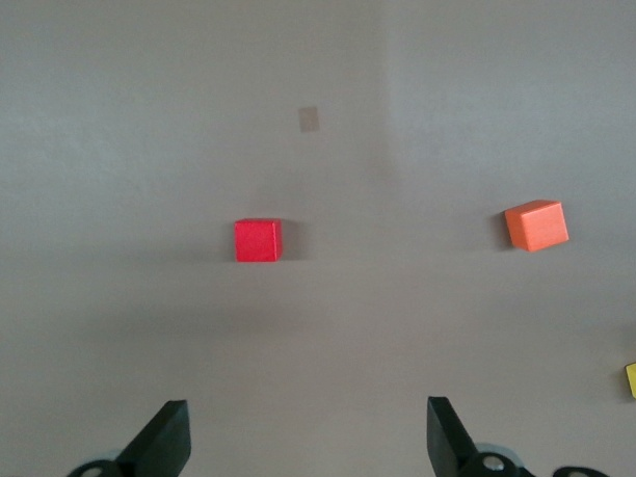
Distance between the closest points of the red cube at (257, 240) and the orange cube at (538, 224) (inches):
11.0 inches
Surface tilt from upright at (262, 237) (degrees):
85°
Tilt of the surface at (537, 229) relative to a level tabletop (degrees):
0°
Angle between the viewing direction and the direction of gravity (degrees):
8°
